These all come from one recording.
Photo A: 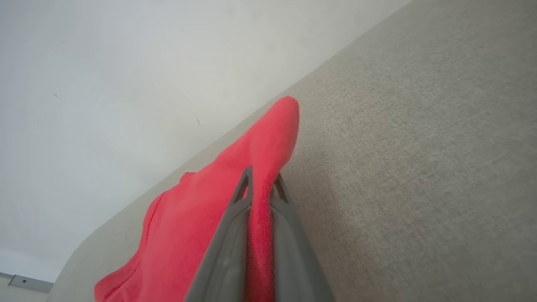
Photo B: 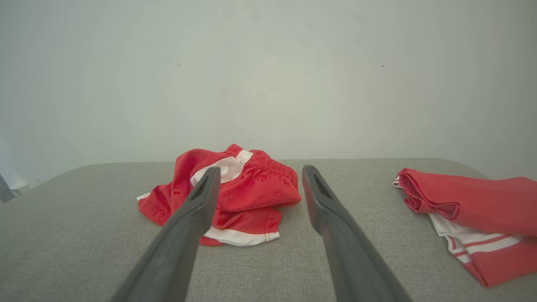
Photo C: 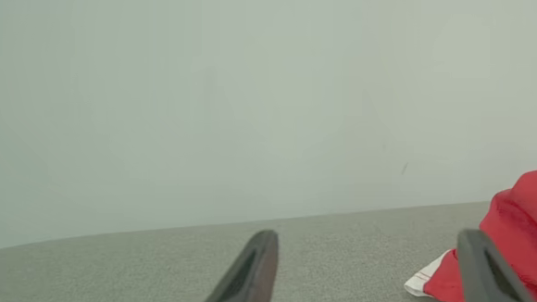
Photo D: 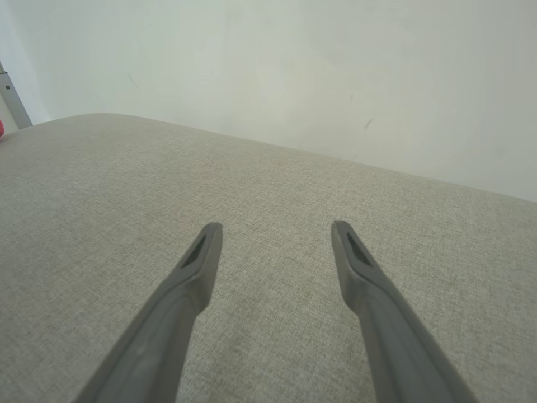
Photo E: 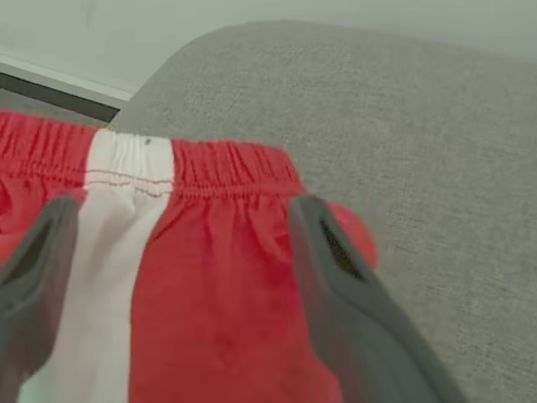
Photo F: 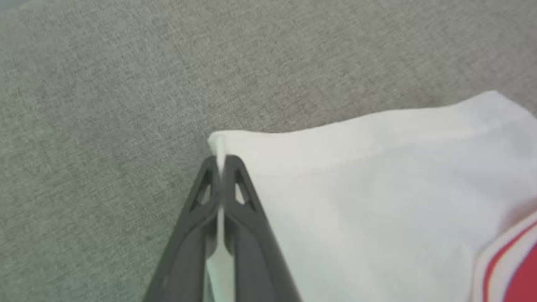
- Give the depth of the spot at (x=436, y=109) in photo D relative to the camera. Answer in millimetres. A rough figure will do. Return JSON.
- {"answer_mm": 341}
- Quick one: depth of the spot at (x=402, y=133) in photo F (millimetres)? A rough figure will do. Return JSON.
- {"answer_mm": 151}
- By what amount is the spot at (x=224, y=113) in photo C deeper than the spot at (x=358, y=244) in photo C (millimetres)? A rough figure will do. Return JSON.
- {"answer_mm": 222}
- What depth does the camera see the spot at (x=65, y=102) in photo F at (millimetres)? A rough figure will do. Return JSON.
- {"answer_mm": 113}
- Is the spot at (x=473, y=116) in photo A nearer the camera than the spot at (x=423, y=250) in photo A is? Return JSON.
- {"answer": false}
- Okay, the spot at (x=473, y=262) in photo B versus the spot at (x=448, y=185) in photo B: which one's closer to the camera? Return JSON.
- {"answer": "spot at (x=473, y=262) in photo B"}
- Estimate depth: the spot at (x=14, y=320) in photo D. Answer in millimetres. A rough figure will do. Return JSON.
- {"answer_mm": 137}
